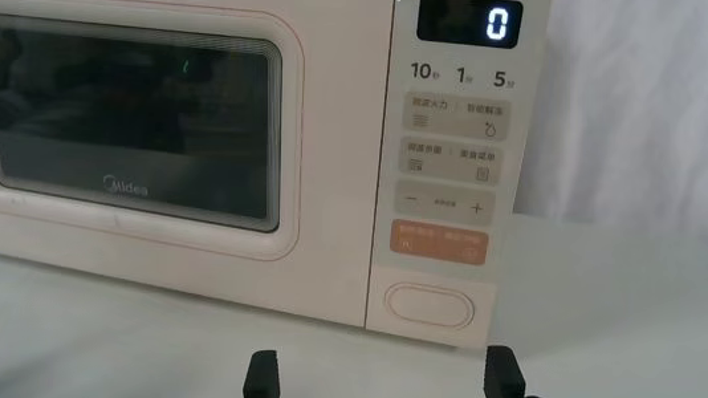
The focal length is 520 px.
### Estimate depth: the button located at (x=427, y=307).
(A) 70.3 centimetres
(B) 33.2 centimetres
(B) 33.2 centimetres

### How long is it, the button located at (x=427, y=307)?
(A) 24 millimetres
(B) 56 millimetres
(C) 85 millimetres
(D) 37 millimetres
(B) 56 millimetres

